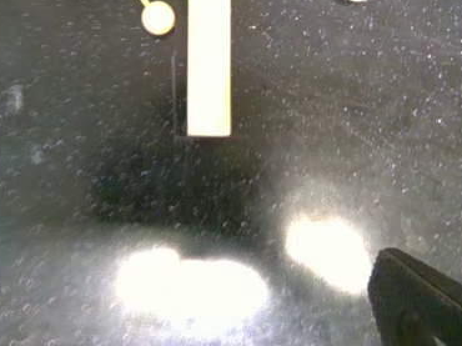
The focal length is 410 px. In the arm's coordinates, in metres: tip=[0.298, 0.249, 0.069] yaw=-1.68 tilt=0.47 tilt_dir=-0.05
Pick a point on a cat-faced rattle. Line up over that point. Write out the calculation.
Cat-faced rattle: at (207, 9)
Where the gripper would land: (185, 201)
Error right in the picture ≈ 0.006 m
Error up in the picture ≈ 0.071 m
Picture right, in the arm's axes = (cos(yaw), sin(yaw)) = (cos(-1.68), sin(-1.68)) = (-0.109, -0.994)
Picture up, in the arm's axes = (-sin(yaw), cos(yaw)) = (0.994, -0.109)
Move = error right * picture right + error up * picture up = 0.006 * (-0.109, -0.994) + 0.071 * (0.994, -0.109) = (0.070, -0.014) m
Target = tip + move = (0.298, 0.249) + (0.070, -0.014) = (0.368, 0.235) m
Distance to move = sqrt(0.070^2 + (-0.014)^2) = 0.071 m
Lined up before moving (within 0.02 m)? 0.071 >= 0.02, so no
